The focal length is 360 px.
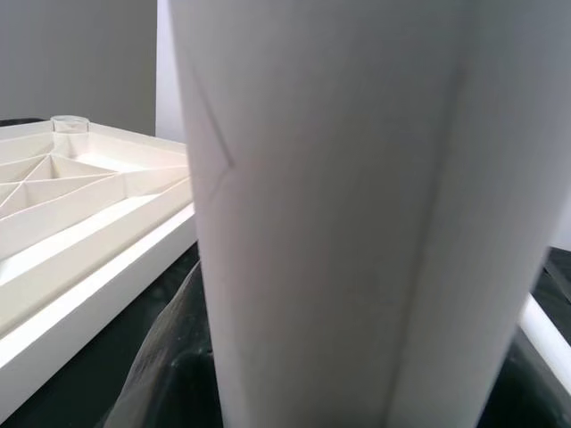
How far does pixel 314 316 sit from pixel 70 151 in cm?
47.9

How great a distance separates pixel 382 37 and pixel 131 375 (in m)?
0.065

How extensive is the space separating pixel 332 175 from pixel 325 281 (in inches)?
0.61

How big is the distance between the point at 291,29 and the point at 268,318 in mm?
40

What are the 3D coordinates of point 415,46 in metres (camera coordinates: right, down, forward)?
(0.014, -0.017, 0.038)

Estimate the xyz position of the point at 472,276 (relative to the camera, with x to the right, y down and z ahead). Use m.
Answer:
(0.027, 0.010, 0.051)

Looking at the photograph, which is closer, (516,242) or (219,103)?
(219,103)

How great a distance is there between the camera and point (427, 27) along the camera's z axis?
0.037m

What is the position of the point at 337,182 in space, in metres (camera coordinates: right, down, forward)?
(0.006, -0.003, 0.044)

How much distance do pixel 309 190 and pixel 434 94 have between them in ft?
0.059

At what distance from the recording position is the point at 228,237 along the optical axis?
0.054 meters

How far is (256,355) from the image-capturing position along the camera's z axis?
0.192ft

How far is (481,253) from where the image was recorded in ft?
0.165

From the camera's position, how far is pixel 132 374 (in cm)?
6.2

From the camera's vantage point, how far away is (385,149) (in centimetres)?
4.2

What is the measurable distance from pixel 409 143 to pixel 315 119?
0.037ft

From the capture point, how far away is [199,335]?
63mm

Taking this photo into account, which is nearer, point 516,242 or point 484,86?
point 484,86

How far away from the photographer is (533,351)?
62 mm

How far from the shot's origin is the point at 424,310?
52mm

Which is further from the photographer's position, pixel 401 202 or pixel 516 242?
pixel 516 242
